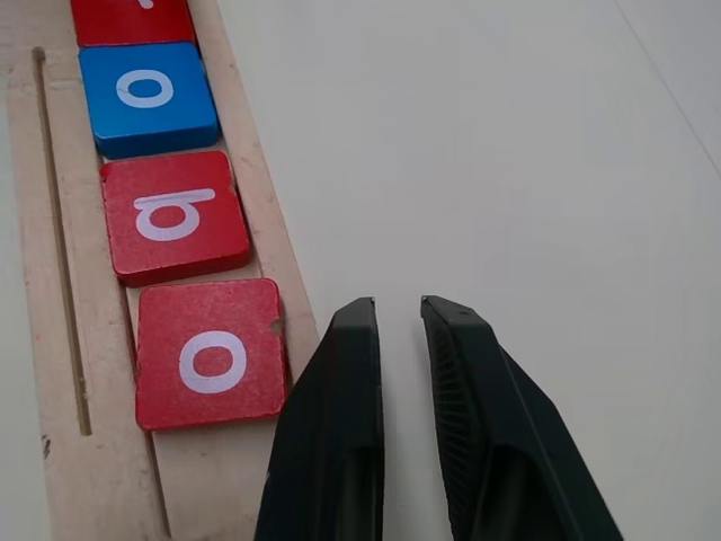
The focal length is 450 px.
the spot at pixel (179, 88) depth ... 12.2 centimeters
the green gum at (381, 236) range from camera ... Not found
